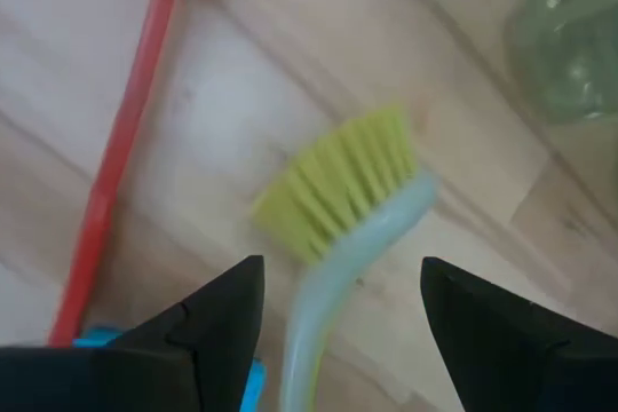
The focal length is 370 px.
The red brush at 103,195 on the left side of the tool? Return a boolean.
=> True
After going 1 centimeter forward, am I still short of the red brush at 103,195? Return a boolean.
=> True
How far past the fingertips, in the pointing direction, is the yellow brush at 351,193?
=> Approx. 4.6 centimeters.
